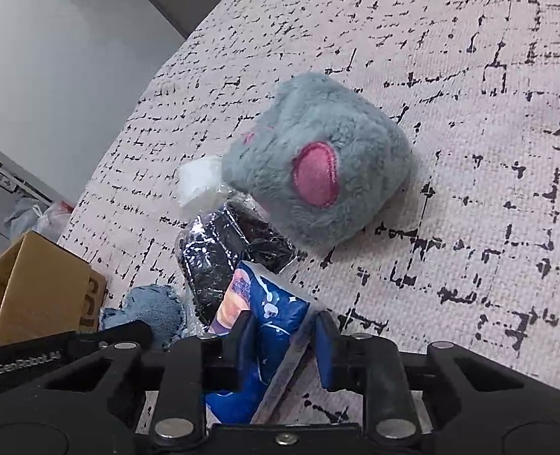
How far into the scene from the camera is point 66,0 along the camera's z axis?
111.3 centimetres

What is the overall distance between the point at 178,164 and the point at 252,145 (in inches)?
8.40

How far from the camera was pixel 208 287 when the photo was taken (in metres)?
0.20

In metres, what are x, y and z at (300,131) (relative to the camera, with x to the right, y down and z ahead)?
(0.008, -0.036, 0.139)

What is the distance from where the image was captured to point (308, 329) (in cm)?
13.9

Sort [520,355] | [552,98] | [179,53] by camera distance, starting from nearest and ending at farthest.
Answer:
1. [520,355]
2. [552,98]
3. [179,53]

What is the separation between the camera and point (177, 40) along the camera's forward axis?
1540 millimetres

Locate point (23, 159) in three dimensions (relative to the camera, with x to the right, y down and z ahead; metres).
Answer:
(-0.932, -0.247, 1.128)

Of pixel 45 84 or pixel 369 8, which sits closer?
pixel 369 8

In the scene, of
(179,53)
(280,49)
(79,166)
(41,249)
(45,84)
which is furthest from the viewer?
(79,166)

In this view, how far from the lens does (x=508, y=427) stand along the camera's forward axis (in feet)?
0.16

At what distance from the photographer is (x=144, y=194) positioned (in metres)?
0.38

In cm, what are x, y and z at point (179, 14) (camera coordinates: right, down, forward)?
(-44.9, -93.9, 143.8)

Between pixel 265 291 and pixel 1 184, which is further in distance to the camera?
pixel 1 184

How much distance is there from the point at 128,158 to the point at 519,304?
452mm

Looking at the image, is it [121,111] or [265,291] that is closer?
[265,291]

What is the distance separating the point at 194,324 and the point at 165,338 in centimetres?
2.1

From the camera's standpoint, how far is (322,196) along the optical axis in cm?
14.2

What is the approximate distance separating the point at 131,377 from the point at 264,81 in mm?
306

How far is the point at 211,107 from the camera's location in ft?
1.20

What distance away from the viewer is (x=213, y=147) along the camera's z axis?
1.054ft

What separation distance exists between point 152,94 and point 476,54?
469 mm

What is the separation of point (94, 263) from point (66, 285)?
84mm
